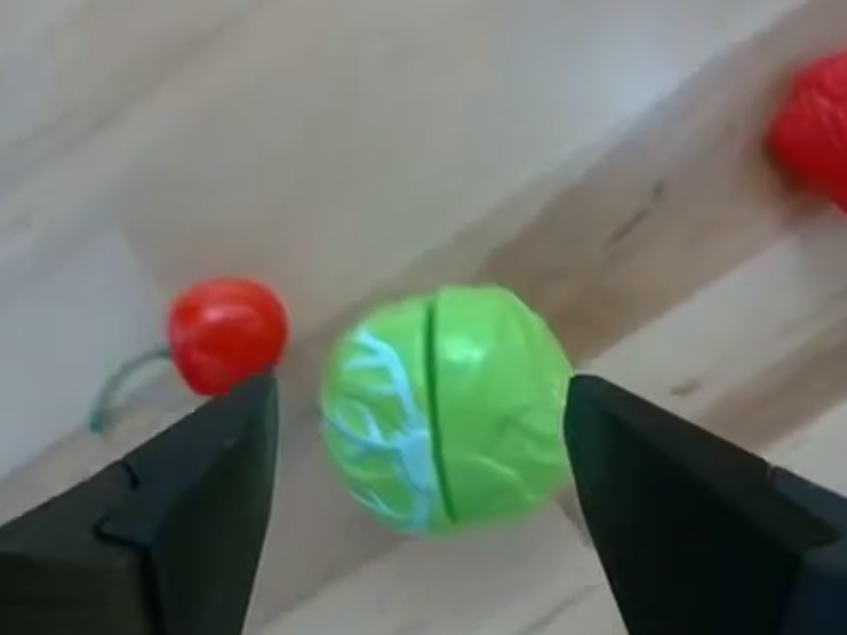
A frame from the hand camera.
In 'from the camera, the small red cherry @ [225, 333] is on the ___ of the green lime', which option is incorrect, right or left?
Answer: Right
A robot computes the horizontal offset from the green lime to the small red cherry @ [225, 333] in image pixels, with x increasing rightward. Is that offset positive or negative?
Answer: Negative
